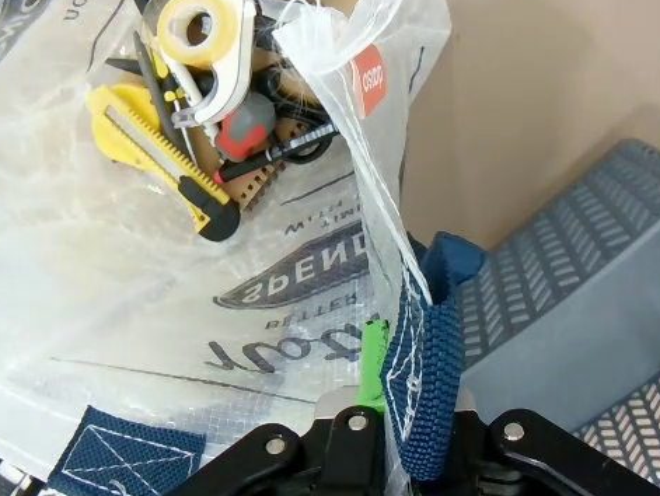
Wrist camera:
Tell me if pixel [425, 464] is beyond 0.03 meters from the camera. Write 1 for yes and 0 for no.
1

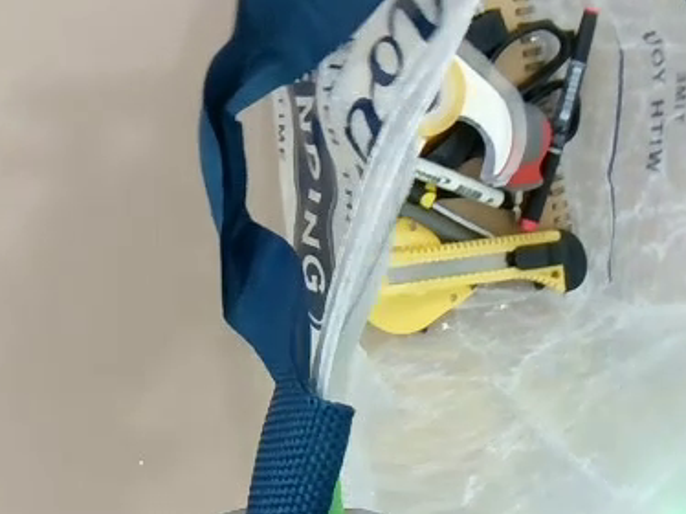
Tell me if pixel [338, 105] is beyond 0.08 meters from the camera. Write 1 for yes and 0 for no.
1

